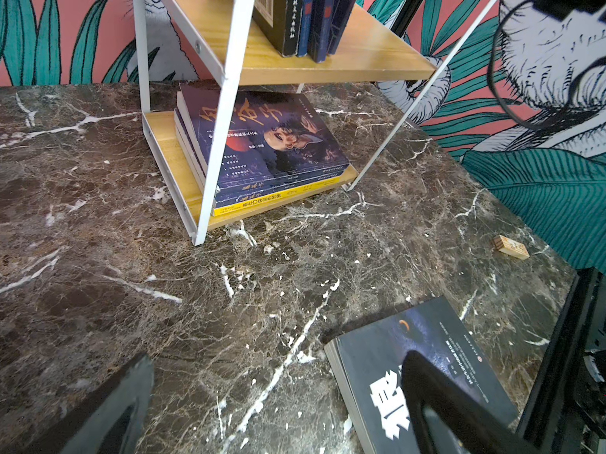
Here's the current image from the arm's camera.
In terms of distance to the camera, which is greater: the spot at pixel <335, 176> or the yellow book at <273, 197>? the spot at pixel <335, 176>
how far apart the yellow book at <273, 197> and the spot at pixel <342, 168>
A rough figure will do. 12 centimetres
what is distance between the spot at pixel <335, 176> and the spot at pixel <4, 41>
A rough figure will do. 48 centimetres
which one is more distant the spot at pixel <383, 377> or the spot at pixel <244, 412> the spot at pixel <383, 377>
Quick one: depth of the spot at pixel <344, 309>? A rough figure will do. 34 centimetres
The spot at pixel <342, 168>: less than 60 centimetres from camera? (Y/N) Y
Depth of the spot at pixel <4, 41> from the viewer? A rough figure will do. 29 centimetres
